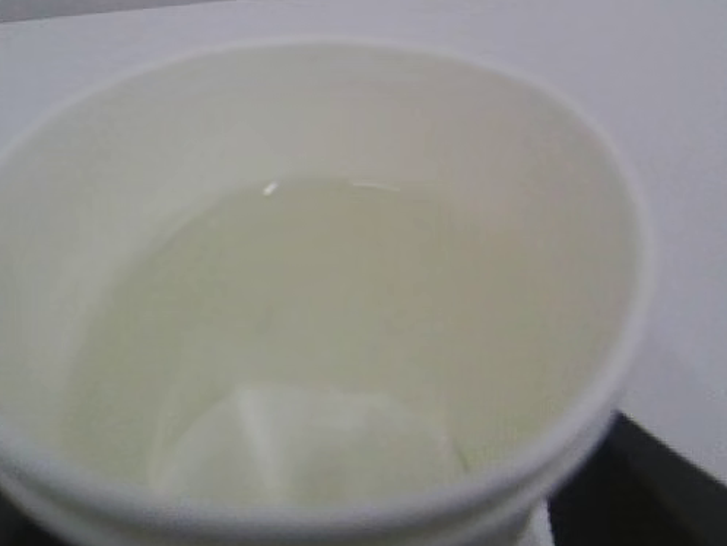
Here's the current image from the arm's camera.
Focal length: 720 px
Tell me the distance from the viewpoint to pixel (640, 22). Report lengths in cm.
30.6 centimetres
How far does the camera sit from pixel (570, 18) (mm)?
309 millimetres
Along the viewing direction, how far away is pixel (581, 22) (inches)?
12.1 inches
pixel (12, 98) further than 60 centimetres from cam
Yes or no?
No
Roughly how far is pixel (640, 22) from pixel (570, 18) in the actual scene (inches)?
1.1 inches
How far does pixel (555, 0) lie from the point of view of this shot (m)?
0.325 metres
